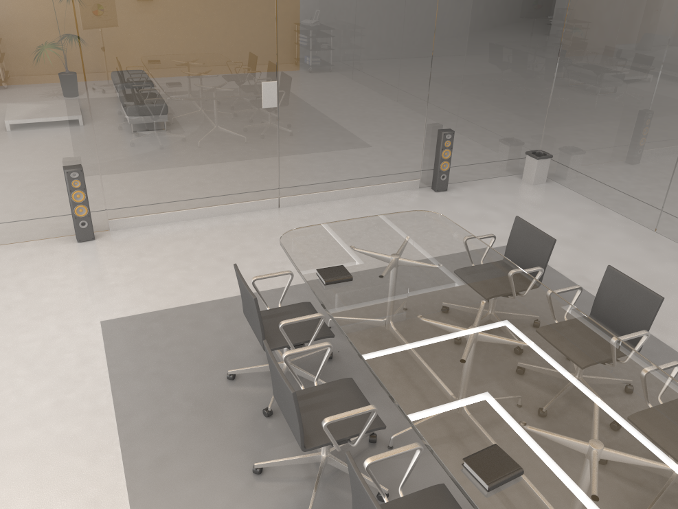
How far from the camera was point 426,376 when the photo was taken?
294 centimetres

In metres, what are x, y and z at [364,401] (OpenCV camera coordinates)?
(0.13, 0.78, 3.21)

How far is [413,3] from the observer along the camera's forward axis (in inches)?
239

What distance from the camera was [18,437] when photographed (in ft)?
11.4

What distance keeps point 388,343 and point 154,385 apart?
5.44 ft

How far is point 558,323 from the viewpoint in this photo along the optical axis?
3393 mm

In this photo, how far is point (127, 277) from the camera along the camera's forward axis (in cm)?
508

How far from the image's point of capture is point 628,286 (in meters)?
3.72

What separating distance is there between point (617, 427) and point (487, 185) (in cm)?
487

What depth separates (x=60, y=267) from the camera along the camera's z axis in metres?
5.19

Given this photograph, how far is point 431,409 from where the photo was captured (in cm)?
274

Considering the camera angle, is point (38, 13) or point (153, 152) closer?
point (38, 13)

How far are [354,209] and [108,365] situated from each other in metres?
3.21

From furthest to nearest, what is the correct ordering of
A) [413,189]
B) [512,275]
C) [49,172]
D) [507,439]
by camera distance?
[413,189] → [49,172] → [512,275] → [507,439]

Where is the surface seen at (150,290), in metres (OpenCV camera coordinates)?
(-1.52, 0.29, 4.91)

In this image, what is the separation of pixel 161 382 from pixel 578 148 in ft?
17.7

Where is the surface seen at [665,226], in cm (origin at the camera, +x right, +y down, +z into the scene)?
(328, -28, 614)

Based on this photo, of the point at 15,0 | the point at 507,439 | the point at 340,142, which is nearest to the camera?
the point at 507,439

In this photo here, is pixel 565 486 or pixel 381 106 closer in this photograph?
pixel 565 486

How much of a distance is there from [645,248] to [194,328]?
4.33 metres

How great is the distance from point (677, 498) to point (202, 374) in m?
2.76

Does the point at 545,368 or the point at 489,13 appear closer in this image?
the point at 545,368

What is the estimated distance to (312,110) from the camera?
20.1ft
